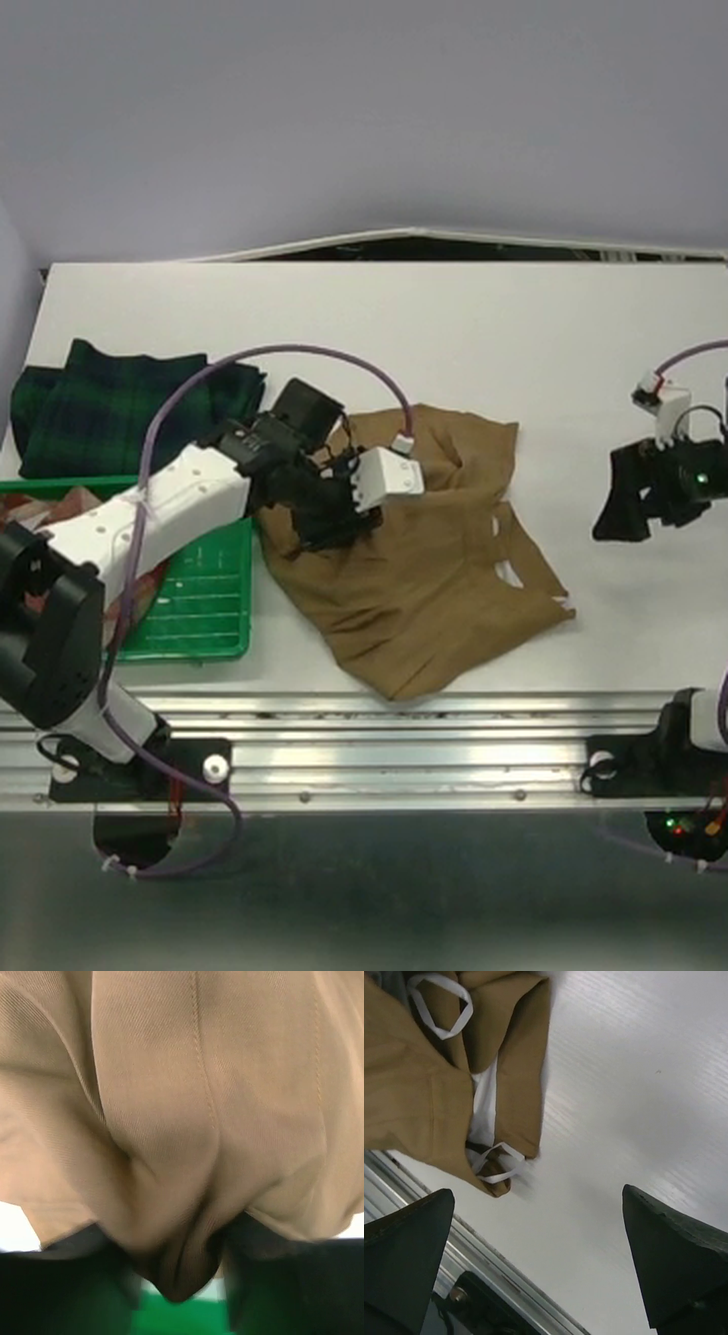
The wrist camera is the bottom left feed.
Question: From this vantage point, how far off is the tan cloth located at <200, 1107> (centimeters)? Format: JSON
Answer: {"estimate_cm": 9.4}

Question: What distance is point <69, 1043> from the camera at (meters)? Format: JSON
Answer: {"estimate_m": 0.098}

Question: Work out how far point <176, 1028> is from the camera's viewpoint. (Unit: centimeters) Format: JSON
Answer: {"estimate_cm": 8.9}

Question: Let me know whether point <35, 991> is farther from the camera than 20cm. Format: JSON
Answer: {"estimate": false}

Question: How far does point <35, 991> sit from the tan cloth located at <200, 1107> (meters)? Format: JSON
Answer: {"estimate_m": 0.062}

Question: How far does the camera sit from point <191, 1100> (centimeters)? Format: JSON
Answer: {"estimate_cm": 9.3}

